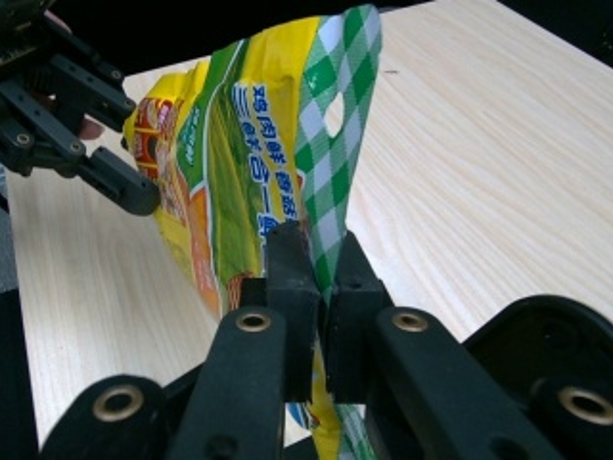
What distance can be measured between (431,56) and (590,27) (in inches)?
46.38

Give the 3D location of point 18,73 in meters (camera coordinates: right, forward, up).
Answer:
(-0.144, 0.194, 0.078)

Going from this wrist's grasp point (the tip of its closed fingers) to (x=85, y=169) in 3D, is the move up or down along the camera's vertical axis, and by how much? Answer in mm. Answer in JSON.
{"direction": "up", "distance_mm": 36}

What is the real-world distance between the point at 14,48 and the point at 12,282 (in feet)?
3.066

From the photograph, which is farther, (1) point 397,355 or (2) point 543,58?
(2) point 543,58

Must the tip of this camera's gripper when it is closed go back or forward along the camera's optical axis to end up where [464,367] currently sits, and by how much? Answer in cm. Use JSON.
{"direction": "back", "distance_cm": 5.1}

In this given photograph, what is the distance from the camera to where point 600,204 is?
0.351 metres

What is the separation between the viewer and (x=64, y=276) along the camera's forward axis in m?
0.274

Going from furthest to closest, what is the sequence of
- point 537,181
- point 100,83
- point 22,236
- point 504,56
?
point 504,56 > point 537,181 > point 22,236 > point 100,83

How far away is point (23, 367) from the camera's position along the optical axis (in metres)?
0.307

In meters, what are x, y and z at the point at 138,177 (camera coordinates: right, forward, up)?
(-0.084, 0.202, 0.026)

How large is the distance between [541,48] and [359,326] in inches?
20.70

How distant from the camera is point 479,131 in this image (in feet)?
1.297

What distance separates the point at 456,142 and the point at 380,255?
0.148 meters

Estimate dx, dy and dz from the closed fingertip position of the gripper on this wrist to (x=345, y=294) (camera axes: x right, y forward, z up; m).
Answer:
(0.009, -0.033, -0.006)

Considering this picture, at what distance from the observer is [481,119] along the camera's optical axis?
405mm

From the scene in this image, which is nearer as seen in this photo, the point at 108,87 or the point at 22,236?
the point at 108,87

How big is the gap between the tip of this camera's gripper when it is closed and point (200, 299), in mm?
179

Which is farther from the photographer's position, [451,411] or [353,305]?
[353,305]

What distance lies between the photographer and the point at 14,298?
356mm

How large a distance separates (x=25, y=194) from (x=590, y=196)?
17.92 inches

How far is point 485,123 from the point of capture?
40.2cm

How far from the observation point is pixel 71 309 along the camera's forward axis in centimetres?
26.0

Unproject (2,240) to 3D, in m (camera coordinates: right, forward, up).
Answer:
(-0.760, 0.973, -0.027)

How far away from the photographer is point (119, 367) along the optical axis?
0.794 feet

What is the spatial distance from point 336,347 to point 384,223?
0.249 m

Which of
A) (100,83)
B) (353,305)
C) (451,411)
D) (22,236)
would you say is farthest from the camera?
(22,236)
